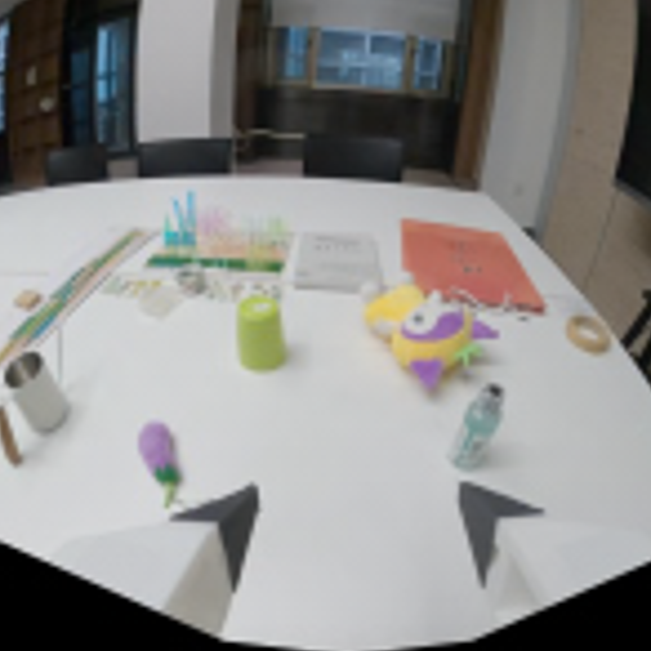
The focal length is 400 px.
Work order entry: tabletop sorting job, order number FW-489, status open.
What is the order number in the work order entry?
The order number is FW-489.

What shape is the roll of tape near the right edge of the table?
It is shaped like a ring with a hole in the middle.

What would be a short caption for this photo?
Gripper over a cluttered white table

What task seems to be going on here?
A two-fingered gripper seems to be getting ready to pick up or move something on the table.

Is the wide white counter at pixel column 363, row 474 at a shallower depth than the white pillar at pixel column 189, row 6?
Yes

